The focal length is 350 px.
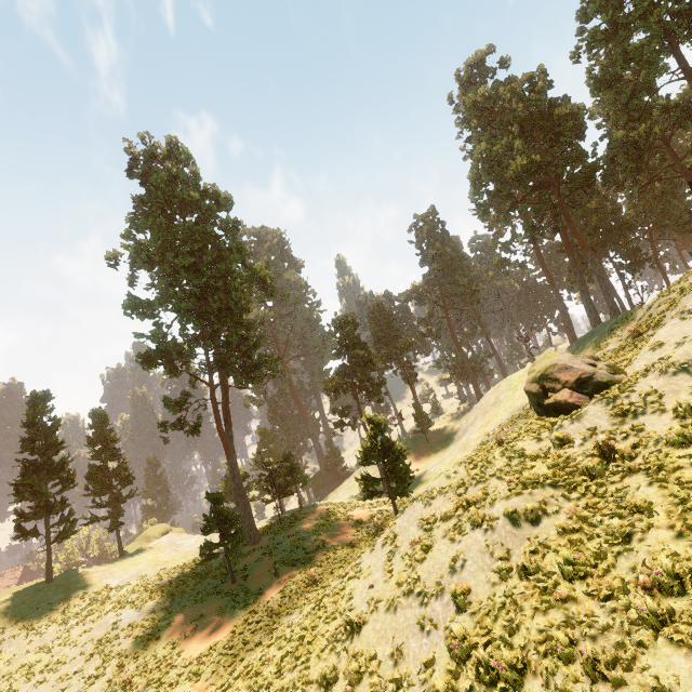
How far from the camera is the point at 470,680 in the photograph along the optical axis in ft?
23.9

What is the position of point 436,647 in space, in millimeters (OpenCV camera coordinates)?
(2295, 7656, 8797)

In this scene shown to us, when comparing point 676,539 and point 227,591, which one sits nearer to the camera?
point 676,539

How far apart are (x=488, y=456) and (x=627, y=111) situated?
44876 millimetres

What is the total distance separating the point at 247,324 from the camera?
1366 inches

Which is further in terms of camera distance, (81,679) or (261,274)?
(261,274)

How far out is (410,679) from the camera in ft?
28.7

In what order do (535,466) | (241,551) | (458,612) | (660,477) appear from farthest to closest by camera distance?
(241,551) > (535,466) > (458,612) > (660,477)

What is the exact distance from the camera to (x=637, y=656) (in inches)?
221

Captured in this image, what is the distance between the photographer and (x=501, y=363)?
6788 centimetres

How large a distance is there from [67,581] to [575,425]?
4003 centimetres

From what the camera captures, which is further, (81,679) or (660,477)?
(81,679)

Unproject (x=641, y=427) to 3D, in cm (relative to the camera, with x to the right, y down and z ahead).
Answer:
(893, 247, 1045)

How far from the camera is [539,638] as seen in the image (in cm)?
711

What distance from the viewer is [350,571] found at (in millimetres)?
15594

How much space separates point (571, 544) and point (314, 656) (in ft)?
30.1

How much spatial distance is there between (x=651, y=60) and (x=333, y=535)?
42139 millimetres

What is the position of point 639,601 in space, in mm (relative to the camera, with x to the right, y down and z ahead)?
(5296, 4613, 6242)

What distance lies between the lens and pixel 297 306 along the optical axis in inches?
2830

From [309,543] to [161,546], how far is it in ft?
70.2

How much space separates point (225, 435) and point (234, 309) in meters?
11.8

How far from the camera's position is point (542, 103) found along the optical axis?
4003cm

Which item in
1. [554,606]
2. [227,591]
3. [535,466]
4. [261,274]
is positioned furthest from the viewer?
[261,274]
